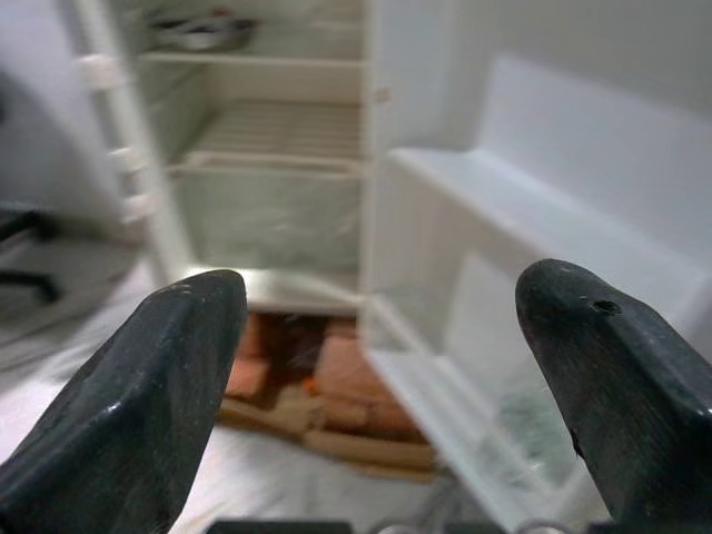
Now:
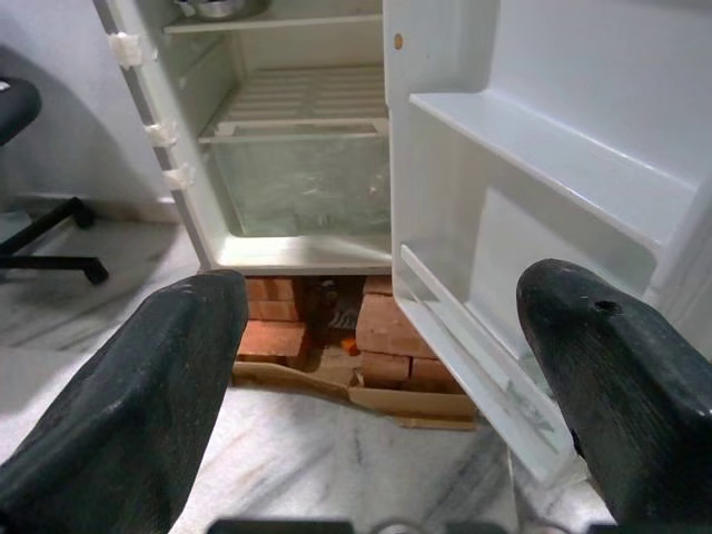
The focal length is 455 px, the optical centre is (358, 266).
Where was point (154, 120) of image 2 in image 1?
[123, 143]
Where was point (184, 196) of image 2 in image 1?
[149, 220]
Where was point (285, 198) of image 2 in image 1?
[253, 231]
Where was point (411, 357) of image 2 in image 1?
[371, 404]
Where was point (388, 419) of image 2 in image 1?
[344, 466]
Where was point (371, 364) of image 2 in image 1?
[329, 408]
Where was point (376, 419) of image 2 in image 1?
[332, 466]
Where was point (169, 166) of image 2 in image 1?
[137, 190]
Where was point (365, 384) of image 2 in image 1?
[322, 428]
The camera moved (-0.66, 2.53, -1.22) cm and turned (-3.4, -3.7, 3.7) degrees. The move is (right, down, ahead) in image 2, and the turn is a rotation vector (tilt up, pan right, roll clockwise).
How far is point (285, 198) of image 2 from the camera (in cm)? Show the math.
In image 1: (253, 231)
Lens distortion: small
Without the rotation = (253, 231) rotated by (3.4, 3.7, -3.7) degrees = (280, 210)
Parallax in y = 210 - 198 = 12 px
Pixels from centre = 210 - 266 = -56 px
Depth = (focal length * move down - pixels from centre * move ahead) / parallax = (455 * 2.53 - (-56) * (-1.22)) / 12 = (1151.15 - 68.32) / 12 = 1082.83 / 12 = 90.2 cm
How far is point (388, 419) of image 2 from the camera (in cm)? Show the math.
In image 1: (344, 466)
Lens distortion: small
Without the rotation = (344, 466) rotated by (3.4, 3.7, -3.7) degrees = (385, 434)
Parallax in y = 434 - 419 = 15 px
Pixels from centre = 434 - 266 = 168 px
Depth = (focal length * move down - pixels from centre * move ahead) / parallax = (455 * 2.53 - 168 * (-1.22)) / 15 = (1151.15 - (-204.96)) / 15 = 1356.11 / 15 = 90.4 cm
